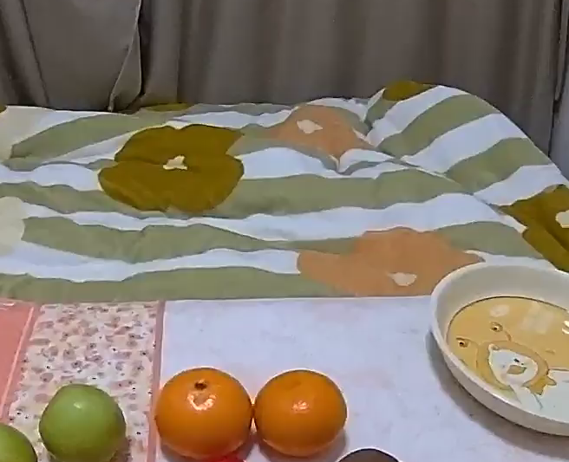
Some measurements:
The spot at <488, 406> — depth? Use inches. 17.0 in
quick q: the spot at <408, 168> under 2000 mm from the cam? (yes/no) yes
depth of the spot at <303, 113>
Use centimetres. 138.9 cm
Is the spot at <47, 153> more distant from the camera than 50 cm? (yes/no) yes
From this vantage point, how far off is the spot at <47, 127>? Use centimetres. 129.3 cm
